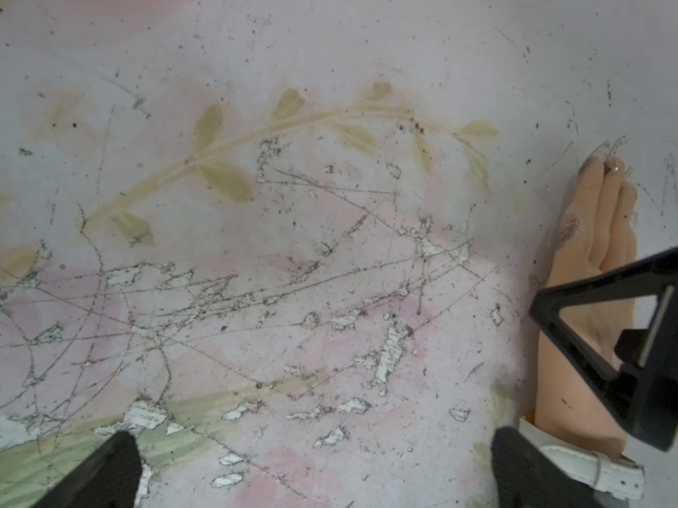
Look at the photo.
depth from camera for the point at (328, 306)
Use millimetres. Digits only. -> 199
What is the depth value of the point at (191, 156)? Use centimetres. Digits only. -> 17
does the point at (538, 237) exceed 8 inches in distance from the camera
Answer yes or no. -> Yes
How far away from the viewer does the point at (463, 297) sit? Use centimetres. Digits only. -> 23
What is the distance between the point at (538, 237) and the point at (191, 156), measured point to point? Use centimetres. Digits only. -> 22
